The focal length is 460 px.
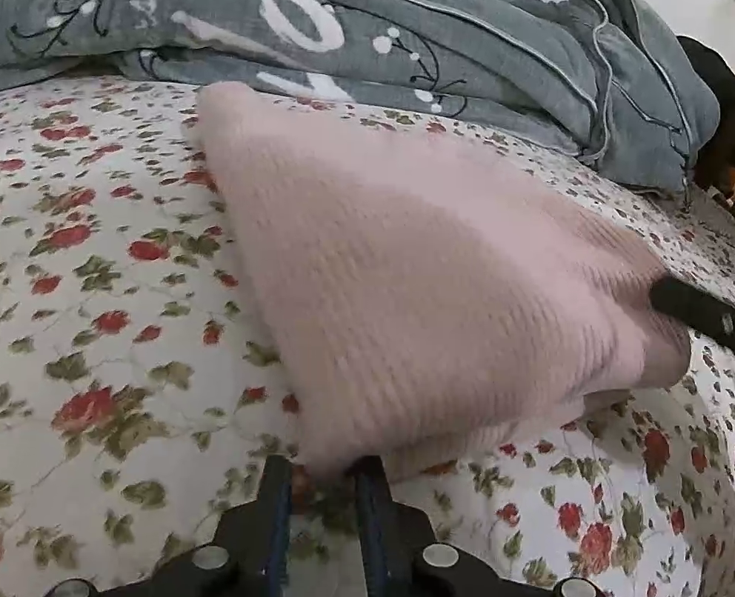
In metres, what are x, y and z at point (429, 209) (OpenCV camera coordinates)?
(0.021, -0.031, 0.155)

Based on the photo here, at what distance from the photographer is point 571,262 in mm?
175

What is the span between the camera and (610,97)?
565mm

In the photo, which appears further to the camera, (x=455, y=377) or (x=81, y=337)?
(x=81, y=337)

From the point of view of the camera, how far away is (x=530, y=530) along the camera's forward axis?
0.460 feet

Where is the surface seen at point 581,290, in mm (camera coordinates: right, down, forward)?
(83, -5, 162)

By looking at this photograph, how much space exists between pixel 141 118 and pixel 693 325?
394mm

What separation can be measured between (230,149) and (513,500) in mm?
202

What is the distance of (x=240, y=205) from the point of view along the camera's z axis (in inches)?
7.13

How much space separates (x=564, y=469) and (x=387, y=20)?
1.552 feet

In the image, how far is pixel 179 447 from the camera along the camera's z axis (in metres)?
0.126

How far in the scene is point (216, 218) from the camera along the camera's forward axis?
0.232 meters

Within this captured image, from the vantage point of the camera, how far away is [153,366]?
0.481ft

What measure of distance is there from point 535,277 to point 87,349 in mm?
161

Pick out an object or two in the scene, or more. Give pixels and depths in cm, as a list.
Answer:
- grey quilt [180, 3]: 33.7 cm

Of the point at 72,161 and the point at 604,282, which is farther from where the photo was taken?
the point at 72,161

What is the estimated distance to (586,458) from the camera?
0.171 meters

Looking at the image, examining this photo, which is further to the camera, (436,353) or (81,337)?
(81,337)
